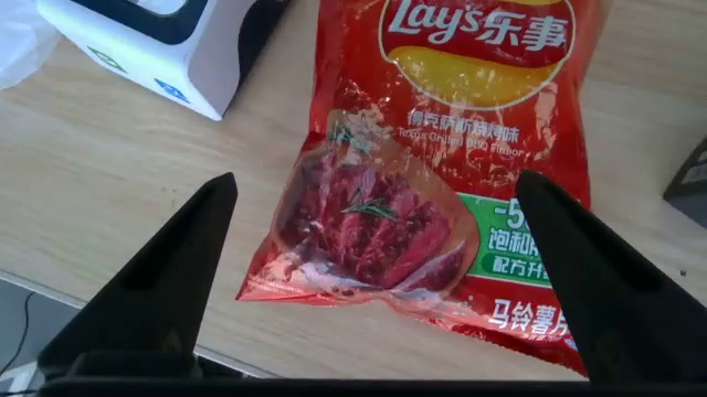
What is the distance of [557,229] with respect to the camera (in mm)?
99

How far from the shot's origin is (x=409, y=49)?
0.496 ft

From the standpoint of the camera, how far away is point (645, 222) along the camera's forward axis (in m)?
0.204

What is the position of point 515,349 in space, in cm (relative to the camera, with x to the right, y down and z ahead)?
(7.1, 6.8, 15.7)

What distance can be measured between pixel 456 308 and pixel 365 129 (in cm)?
8.4

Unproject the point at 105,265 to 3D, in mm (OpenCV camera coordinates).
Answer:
(-141, 40, 202)

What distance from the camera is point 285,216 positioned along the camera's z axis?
15.0cm

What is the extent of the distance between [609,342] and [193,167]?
20.3 cm

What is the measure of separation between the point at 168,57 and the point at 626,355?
18.8cm

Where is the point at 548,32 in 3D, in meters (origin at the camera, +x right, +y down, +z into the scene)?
(0.083, -0.069, 0.152)

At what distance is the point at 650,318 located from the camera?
0.232ft

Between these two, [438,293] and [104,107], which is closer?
[438,293]

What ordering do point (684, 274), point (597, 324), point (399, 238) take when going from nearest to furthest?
point (597, 324) < point (399, 238) < point (684, 274)

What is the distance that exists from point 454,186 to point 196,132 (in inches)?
5.95

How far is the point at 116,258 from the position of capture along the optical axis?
20.2cm

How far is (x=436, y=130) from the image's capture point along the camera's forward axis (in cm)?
15.0

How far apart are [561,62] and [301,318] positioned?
176 millimetres

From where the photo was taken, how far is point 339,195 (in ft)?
0.480

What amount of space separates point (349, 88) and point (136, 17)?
0.341 ft

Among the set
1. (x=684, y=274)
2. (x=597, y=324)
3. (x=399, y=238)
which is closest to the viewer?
(x=597, y=324)

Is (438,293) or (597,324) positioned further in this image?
(438,293)

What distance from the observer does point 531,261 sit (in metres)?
0.149

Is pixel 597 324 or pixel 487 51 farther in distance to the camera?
pixel 487 51
